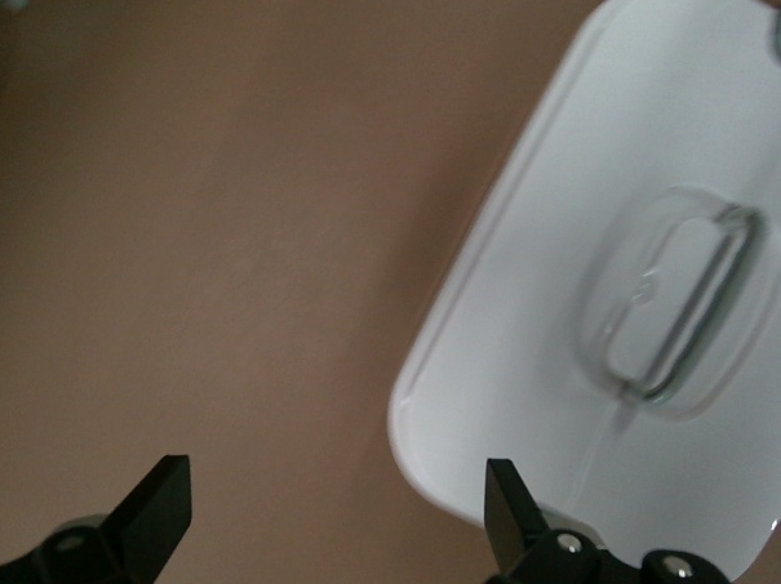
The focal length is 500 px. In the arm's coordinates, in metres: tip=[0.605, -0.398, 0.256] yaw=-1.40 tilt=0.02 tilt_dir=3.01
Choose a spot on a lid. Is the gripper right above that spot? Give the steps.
Lid: pixel (595, 348)
Spot straight below the gripper: (361, 323)
Gap right in the image ~ 0.135 m
Gap up in the image ~ 0.009 m (as if seen from straight overhead; perspective puts the point's pixel below the landing spot)
Image right, in the arm's axes = (cos(yaw), sin(yaw)) = (cos(-1.40), sin(-1.40)) = (0.170, -0.985)
Image up, in the arm's axes = (-sin(yaw), cos(yaw)) = (0.985, 0.170)
Move = gap right * image right + gap up * image up = 0.135 * (0.170, -0.985) + 0.009 * (0.985, 0.170) = (0.032, -0.131) m
Target = tip + move = (0.605, -0.398) + (0.032, -0.131) = (0.637, -0.529) m
Length of the move = sqrt(0.032**2 + (-0.131)**2) = 0.135 m
Lined up (within 0.02 m)? 0.135 >= 0.02, so no
